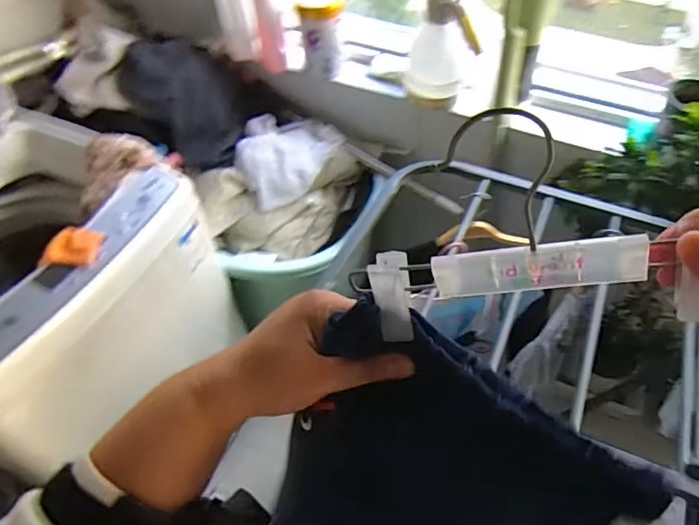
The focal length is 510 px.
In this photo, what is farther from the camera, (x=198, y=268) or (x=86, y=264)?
(x=198, y=268)

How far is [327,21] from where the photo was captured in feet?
4.313

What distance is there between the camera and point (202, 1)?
1386mm

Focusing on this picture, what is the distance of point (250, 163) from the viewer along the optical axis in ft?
4.254

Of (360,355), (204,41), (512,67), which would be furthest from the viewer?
(204,41)

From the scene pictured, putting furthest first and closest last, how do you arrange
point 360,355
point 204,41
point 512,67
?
point 204,41 → point 512,67 → point 360,355

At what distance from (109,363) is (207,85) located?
73.8 centimetres

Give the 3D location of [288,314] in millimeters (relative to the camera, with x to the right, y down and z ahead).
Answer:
(-35, 30, 316)

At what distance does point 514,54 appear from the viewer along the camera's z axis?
109.9cm

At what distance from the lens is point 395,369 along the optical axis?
31.4 cm

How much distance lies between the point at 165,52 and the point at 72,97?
23.4cm

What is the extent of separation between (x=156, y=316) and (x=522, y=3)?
95.0cm

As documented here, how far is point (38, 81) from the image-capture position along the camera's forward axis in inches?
51.75

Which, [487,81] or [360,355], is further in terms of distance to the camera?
[487,81]

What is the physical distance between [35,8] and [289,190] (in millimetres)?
756

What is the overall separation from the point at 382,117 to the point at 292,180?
0.299 m

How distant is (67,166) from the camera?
1179mm

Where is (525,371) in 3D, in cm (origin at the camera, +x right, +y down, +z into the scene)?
(30.9, 18.7, 86.6)

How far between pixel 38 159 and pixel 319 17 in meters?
0.712

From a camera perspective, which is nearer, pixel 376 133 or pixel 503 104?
pixel 503 104

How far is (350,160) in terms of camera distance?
56.08 inches

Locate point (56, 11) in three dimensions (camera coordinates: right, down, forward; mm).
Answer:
(-739, -648, 1400)

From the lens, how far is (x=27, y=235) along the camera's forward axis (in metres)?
1.162
